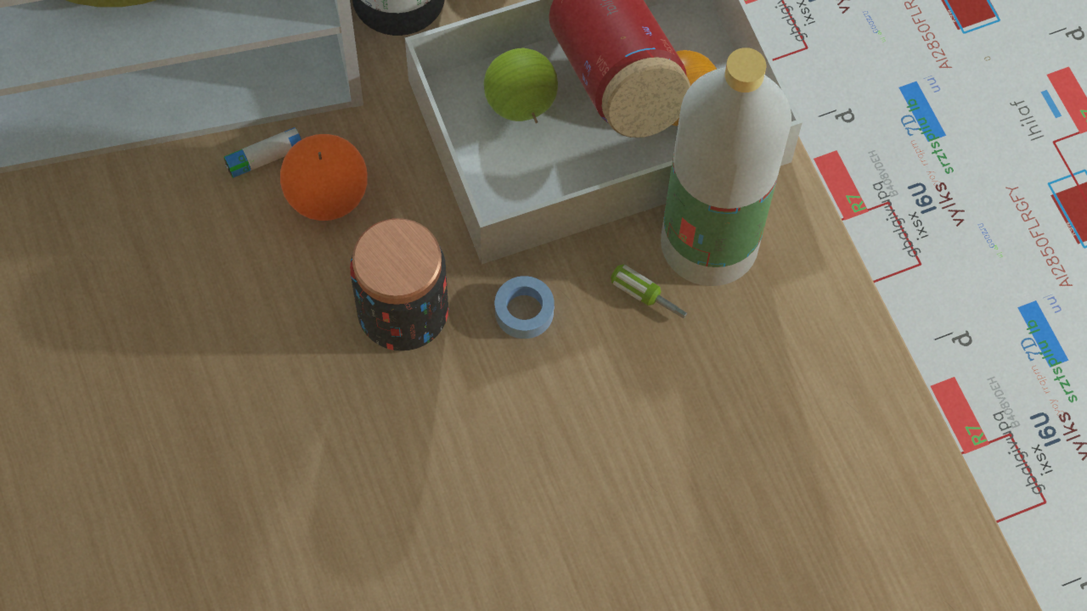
The nearer to the camera, of the battery at <261, 153> and pixel <949, 254>, is the battery at <261, 153>.
From where the picture was taken, the jar at <622, 63> is about 6 ft away.
The distance from the camera to the bottle at <724, 170> is 5 ft.
In this photo, of pixel <690, 122> and pixel <616, 155>, the more distant one is pixel <616, 155>.
Between pixel <1048, 360> and pixel <647, 167>, the one more in the foreground is pixel <647, 167>.
Measured from the camera, pixel <252, 245> is 6 ft away.
The camera's distance to pixel <593, 84> comes out to 6 ft.
